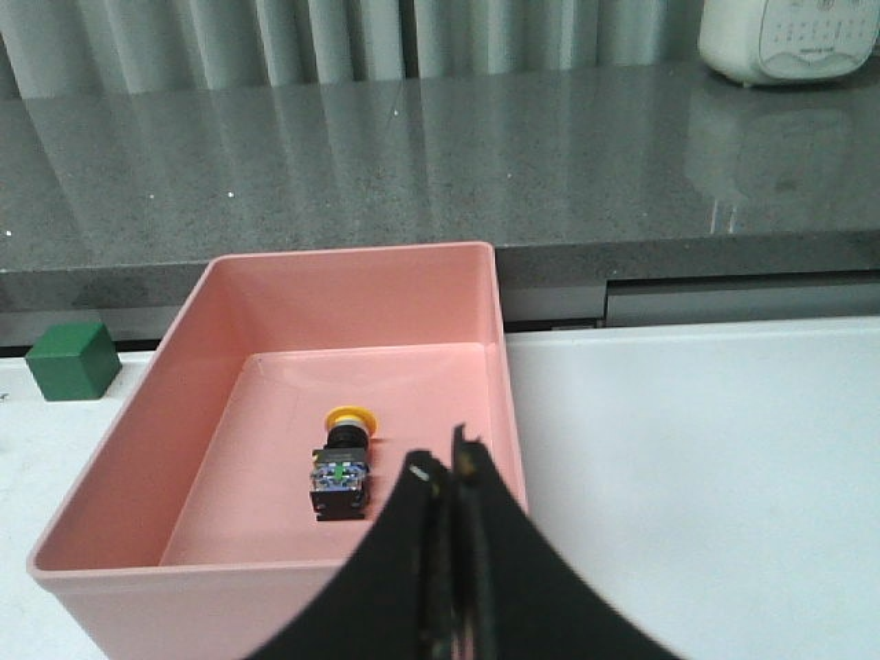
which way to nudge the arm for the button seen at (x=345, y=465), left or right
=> That's left.
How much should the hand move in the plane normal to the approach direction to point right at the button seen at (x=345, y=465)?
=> The gripper should go 0.066 m left and 0.186 m down.
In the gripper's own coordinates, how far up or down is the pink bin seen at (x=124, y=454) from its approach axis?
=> Shift 0.151 m down.
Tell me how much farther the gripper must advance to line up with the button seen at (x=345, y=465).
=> Looks like 0.296 m.
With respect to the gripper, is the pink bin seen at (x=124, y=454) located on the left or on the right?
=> That's left.
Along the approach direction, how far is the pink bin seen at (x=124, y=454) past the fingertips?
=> That'd be 0.253 m.
